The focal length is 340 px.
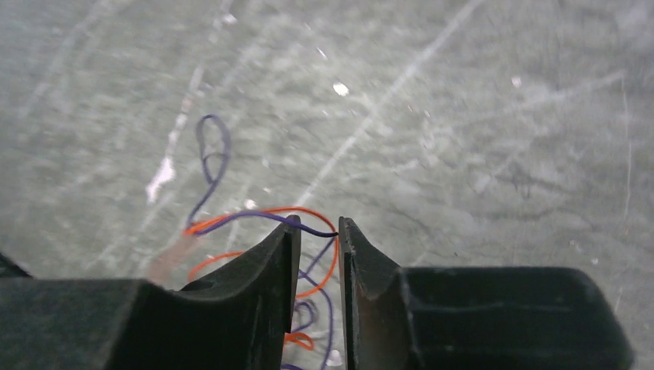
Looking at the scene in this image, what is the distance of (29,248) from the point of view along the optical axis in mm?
299

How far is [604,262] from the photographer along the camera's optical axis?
0.496ft

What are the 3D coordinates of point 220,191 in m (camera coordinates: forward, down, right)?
(0.233, 0.005, -0.073)

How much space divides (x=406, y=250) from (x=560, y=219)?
76mm

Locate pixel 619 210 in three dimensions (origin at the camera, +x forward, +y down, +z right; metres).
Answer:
(0.152, 0.012, 0.135)

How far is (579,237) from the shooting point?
0.16 m

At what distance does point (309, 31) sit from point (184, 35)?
0.11 meters

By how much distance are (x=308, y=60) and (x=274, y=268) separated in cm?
16.0

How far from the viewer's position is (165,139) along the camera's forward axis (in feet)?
0.85

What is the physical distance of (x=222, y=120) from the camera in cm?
24.1

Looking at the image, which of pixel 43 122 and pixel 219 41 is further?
pixel 43 122

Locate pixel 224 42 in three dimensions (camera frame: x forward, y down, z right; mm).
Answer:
(250, -106, -76)

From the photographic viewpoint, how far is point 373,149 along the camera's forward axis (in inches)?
7.79

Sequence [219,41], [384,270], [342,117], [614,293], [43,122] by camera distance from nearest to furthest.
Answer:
[384,270]
[614,293]
[342,117]
[219,41]
[43,122]

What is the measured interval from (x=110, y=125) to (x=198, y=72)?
9.6 centimetres

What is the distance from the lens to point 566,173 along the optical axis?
0.16m

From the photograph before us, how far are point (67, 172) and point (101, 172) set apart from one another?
0.04 metres

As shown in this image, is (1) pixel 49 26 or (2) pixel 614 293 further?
(1) pixel 49 26

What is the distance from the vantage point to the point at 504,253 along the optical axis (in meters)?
0.17

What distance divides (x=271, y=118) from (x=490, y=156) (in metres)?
0.14

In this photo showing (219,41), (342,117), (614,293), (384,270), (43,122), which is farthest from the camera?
(43,122)

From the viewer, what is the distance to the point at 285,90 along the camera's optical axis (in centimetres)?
22.5

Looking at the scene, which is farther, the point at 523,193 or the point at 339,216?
the point at 339,216
